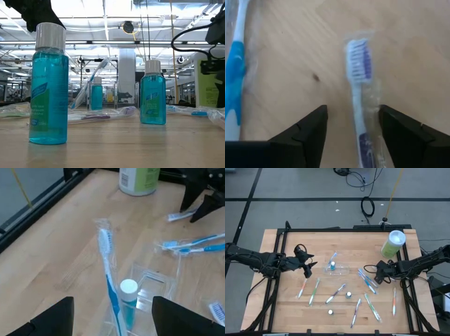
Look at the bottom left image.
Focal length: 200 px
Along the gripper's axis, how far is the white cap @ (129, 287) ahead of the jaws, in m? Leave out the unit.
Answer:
0.139
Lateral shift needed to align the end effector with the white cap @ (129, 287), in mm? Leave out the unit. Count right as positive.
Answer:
+35
